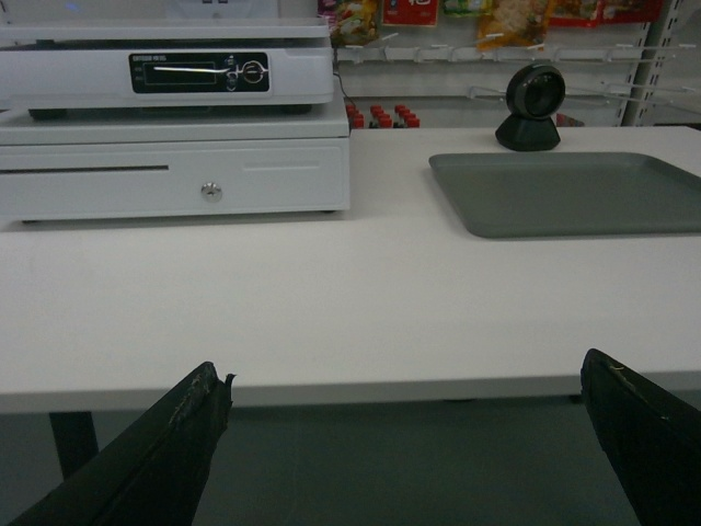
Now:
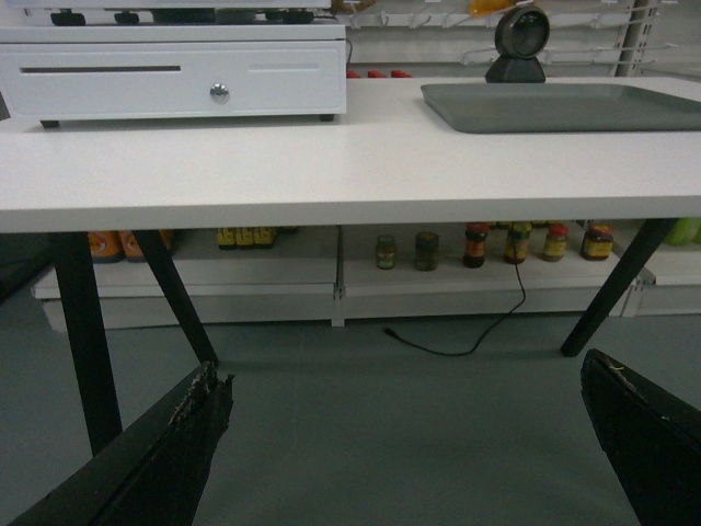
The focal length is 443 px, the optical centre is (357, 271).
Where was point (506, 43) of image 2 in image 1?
[518, 103]
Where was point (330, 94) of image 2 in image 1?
[332, 191]
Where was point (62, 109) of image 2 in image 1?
[44, 208]
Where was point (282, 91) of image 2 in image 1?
[279, 188]
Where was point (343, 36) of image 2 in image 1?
[346, 134]
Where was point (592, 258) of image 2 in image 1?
hidden
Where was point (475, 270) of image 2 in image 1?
hidden
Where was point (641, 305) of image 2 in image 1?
hidden
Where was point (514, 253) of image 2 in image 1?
hidden
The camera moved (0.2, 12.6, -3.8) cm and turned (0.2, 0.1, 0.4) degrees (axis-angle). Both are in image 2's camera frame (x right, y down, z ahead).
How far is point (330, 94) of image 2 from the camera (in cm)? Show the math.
Match in image 1: (332, 191)
Lens distortion: small
Without the rotation = (332, 191) rotated by (-0.2, -0.1, -0.4) degrees = (331, 193)
Shift in y = 193 - 94 = 99 px
Pixels from centre = 193 - 271 = -78 px
Depth = (focal length * move down - pixels from centre * move ahead) / shift = (443 * 12.6 - (-78) * (-3.8)) / 99 = (5581.8 - 296.4) / 99 = 5285.4 / 99 = 53.4 cm
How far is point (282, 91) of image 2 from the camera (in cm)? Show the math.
Match in image 1: (279, 188)
Lens distortion: small
Without the rotation = (279, 188) rotated by (-0.2, -0.1, -0.4) degrees = (278, 190)
Shift in y = 190 - 91 = 99 px
Pixels from centre = 190 - 271 = -81 px
Depth = (focal length * move down - pixels from centre * move ahead) / shift = (443 * 12.6 - (-81) * (-3.8)) / 99 = (5581.8 - 307.8) / 99 = 5274 / 99 = 53.3 cm
